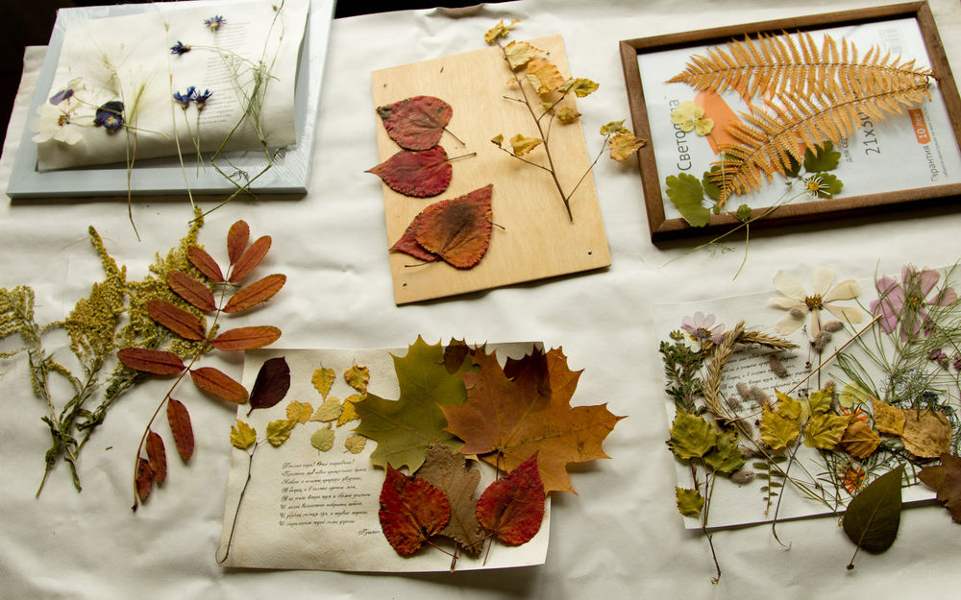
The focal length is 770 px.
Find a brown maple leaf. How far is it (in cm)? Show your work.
Position in the image: (529, 416)
Opposite edges: (443, 406), (603, 441)
Apparent size = √((603 - 443)² + (441 - 406)²) = 164 px
Real size ≈ 14.8 cm
Distance = focal length · real size / apparent size = 770 · 14.8 / 164 = 69.5 cm
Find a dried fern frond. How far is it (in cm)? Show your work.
Position in the image: (795, 66)
Opposite edges: (668, 80), (927, 68)
Apparent size = √((927 - 668)² + (80 - 68)²) = 259 px
Real size ≈ 26.0 cm
Distance = focal length · real size / apparent size = 770 · 26.0 / 259 = 77.3 cm
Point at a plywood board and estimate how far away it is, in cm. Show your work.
Position in the image: (513, 180)
Opposite edges: (448, 57), (532, 279)
Apparent size = √((532 - 448)² + (279 - 57)²) = 237 px
Real size ≈ 24.1 cm
Distance = focal length · real size / apparent size = 770 · 24.1 / 237 = 78.3 cm
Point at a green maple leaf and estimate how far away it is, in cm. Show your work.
Position in the image: (412, 409)
Opposite edges: (383, 467), (443, 347)
Apparent size = √((443 - 383)² + (467 - 347)²) = 134 px
Real size ≈ 12.4 cm
Distance = focal length · real size / apparent size = 770 · 12.4 / 134 = 71.3 cm
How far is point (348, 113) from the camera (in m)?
0.826
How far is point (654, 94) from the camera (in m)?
0.787
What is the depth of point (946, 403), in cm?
69.2
